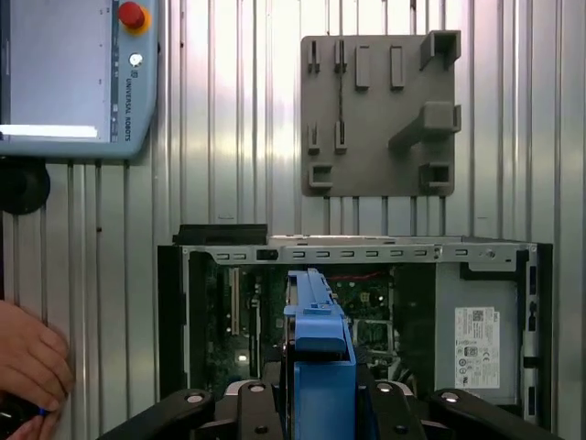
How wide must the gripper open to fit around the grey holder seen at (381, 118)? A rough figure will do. roughly 203 mm
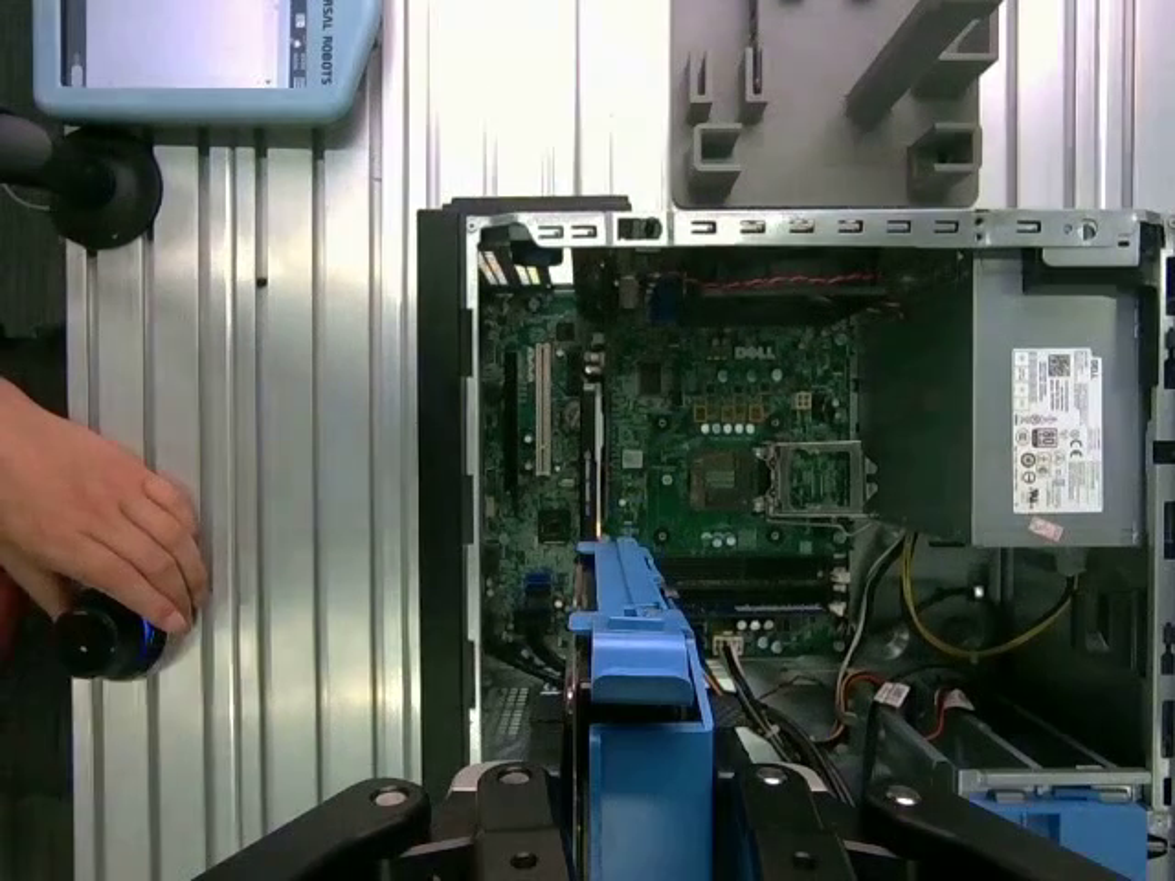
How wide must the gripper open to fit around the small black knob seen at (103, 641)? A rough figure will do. roughly 63 mm
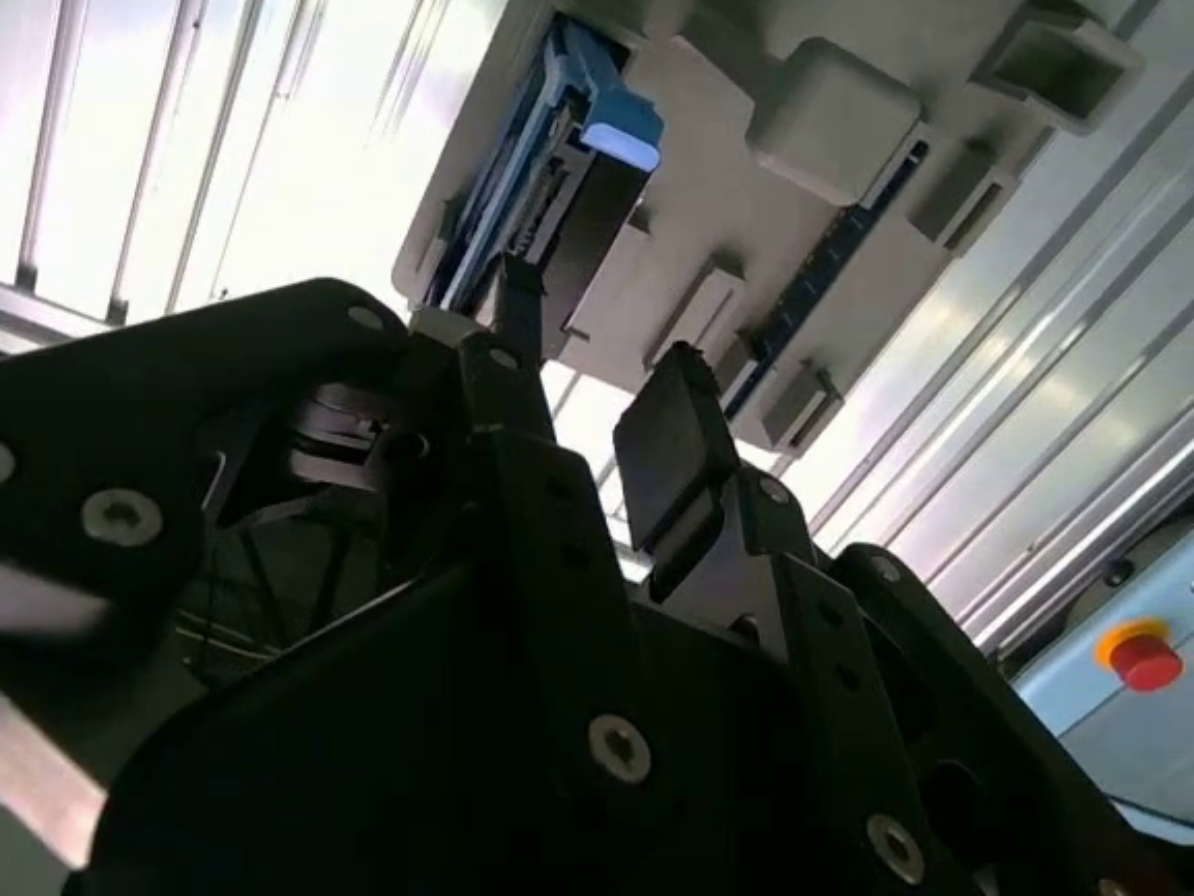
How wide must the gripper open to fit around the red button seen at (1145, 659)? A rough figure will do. roughly 27 mm
